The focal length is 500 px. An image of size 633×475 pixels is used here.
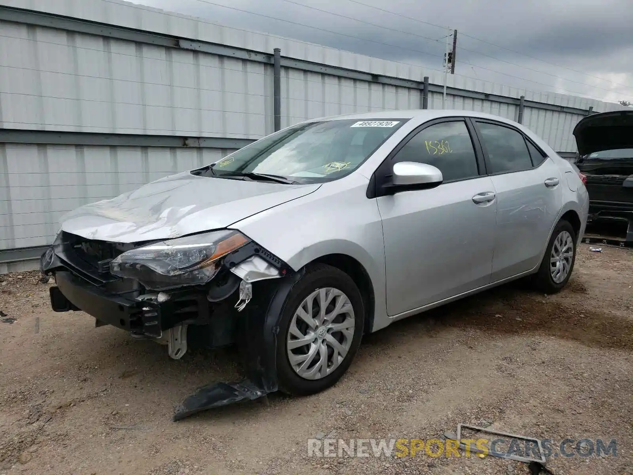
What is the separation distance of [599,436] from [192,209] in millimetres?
2404

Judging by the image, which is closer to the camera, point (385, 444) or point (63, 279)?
point (385, 444)

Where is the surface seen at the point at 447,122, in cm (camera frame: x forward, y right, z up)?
(379, 100, 87)

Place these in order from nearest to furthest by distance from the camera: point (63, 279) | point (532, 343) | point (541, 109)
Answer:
point (63, 279) < point (532, 343) < point (541, 109)

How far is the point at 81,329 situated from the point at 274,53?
4533 mm

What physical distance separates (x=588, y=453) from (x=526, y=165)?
2642 mm

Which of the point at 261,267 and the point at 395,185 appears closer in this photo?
the point at 261,267

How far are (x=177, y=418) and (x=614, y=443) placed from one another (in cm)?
221

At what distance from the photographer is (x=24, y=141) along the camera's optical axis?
5.18 metres

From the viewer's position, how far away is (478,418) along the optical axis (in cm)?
267

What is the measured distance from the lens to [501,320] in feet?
13.9

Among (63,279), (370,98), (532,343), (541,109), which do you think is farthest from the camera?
(541,109)

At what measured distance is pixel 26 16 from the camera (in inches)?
197

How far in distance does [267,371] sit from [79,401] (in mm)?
1160

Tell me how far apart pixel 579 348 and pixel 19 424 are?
364cm

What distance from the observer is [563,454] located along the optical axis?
237cm

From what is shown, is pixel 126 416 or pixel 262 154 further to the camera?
pixel 262 154

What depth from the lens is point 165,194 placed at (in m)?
3.11

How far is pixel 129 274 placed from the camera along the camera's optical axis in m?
2.44

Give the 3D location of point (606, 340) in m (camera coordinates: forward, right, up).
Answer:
(3.84, 2.24, -0.79)

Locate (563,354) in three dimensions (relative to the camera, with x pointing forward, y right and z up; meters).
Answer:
(3.53, 1.75, -0.83)

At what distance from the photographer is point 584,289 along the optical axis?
518 centimetres

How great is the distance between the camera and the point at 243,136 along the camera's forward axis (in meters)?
6.80
